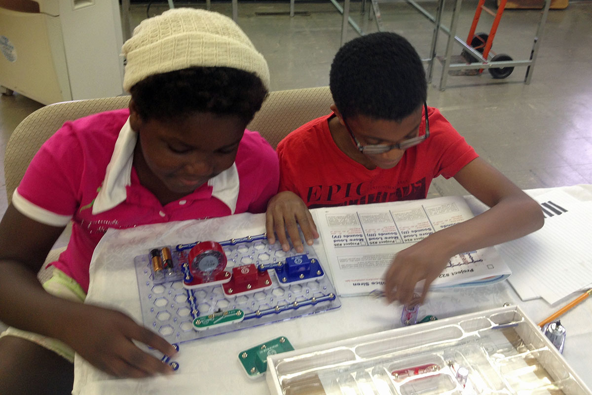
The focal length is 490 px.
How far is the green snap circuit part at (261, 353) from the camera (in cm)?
69.6
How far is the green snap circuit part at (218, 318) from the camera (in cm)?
73.1
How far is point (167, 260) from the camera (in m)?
0.825
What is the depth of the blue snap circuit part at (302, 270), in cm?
82.3
